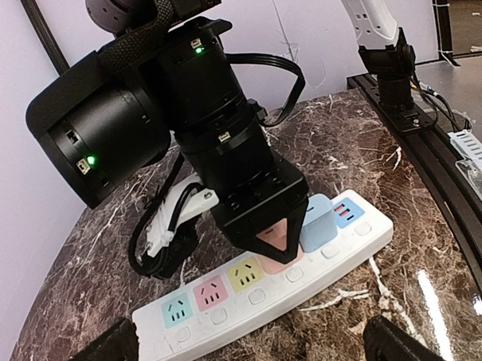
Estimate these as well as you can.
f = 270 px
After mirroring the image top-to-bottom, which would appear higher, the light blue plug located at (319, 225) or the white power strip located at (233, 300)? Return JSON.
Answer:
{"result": "the white power strip"}
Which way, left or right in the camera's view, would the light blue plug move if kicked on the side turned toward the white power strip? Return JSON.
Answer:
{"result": "right"}
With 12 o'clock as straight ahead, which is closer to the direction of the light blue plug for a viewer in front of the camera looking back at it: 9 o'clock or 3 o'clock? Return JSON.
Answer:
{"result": "9 o'clock"}
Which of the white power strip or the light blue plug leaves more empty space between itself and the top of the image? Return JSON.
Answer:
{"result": "the white power strip"}
